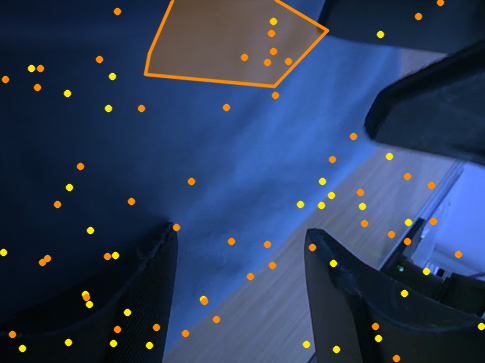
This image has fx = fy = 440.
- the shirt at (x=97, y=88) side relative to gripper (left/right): left
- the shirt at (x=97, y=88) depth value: 10cm
